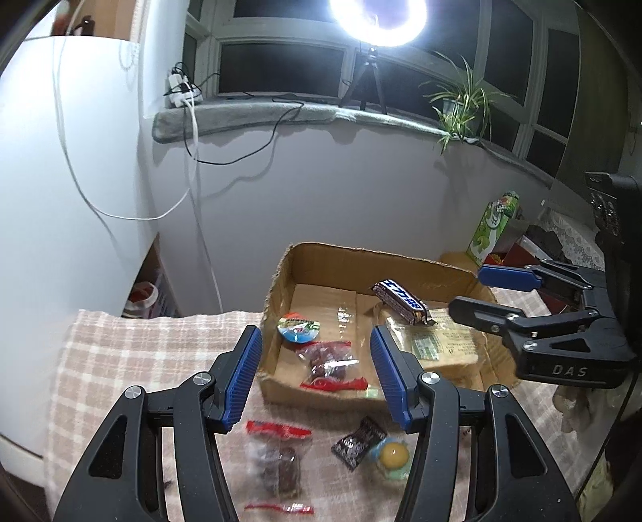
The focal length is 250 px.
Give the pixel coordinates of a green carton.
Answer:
(494, 229)

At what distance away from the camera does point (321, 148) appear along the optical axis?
0.550 meters

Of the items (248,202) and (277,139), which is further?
(248,202)

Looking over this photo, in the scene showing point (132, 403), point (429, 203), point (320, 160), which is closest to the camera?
point (132, 403)

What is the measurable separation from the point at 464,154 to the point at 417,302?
0.643 metres

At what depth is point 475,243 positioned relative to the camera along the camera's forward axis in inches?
33.37

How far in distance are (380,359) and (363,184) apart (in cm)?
60.2

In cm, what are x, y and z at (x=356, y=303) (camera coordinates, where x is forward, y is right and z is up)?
(30.4, 5.0, -4.6)

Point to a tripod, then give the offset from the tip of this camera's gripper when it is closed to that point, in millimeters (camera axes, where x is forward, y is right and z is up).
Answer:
(369, 68), offset (355, 140, 561)

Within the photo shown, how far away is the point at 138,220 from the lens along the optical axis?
467 millimetres

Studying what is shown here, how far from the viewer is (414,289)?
30.9 centimetres

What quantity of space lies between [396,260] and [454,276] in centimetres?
8.9

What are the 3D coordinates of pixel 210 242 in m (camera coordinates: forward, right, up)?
(0.655, -0.300, 0.070)

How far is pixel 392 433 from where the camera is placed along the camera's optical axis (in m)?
0.187

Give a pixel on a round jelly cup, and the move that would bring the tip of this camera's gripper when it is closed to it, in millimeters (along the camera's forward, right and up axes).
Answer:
(299, 327), offset (111, -17, -26)

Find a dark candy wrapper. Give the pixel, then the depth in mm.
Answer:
(357,442), 172 mm

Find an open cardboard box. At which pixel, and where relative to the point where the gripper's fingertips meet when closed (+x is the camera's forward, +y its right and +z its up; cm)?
[321, 257], offset (16.4, 0.6, 4.6)

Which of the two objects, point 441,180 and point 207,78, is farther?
point 207,78

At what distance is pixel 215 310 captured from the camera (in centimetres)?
83.4

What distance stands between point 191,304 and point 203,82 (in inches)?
40.59

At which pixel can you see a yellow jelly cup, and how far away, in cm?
[393,456], 15.6 cm

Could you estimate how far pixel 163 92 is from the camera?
0.452 m

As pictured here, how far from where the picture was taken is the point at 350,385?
0.178 metres
